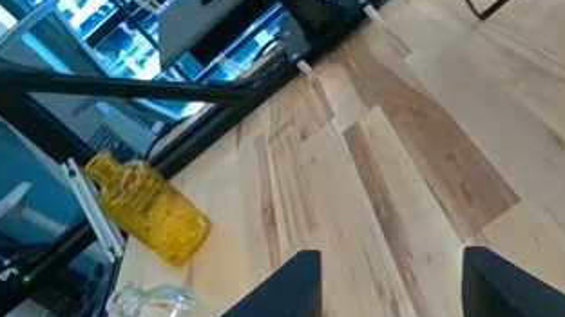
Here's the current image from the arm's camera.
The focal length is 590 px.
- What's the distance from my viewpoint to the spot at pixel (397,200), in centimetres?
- 42 cm
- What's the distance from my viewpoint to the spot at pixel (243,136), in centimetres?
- 74 cm
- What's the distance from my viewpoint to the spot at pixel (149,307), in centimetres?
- 43 cm
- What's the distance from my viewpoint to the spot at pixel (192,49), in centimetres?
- 113 cm
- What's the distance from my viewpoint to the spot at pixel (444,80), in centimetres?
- 50 cm
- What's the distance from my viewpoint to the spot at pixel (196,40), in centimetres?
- 113 cm
